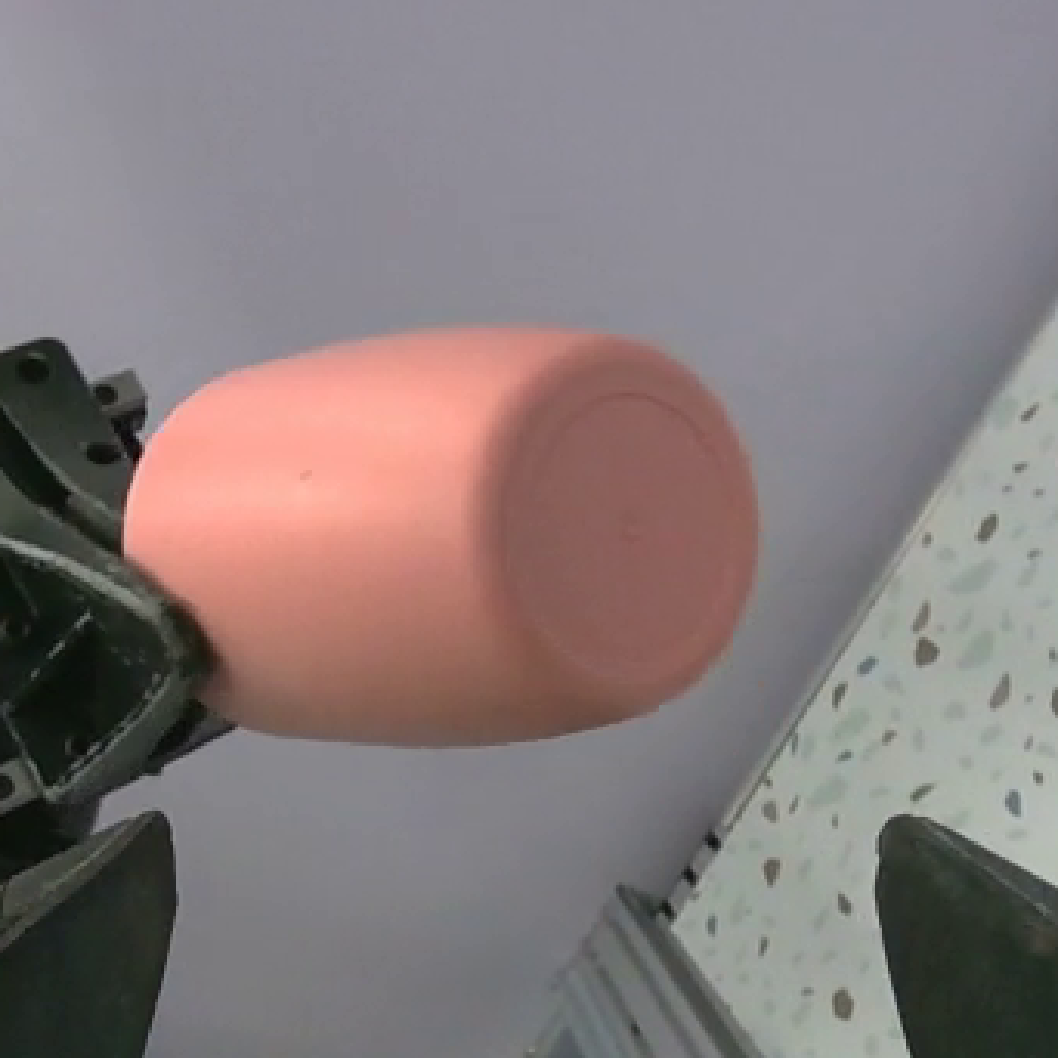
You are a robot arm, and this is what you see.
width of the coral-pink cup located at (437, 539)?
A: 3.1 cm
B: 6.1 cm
B: 6.1 cm
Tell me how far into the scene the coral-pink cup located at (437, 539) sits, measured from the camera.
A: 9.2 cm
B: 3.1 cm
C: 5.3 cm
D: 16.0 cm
D: 16.0 cm
